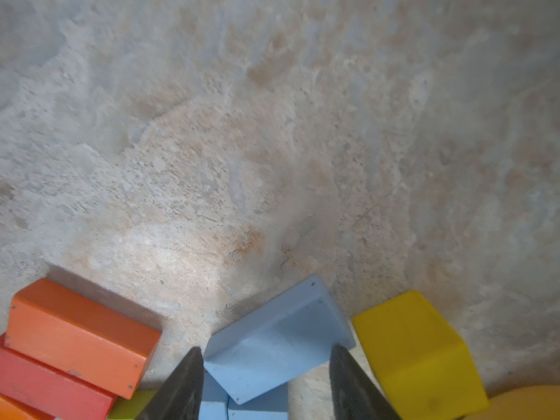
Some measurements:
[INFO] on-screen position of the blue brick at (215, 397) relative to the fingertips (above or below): Below
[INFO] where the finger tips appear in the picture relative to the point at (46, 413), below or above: Above
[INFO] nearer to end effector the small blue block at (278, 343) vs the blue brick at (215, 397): The small blue block
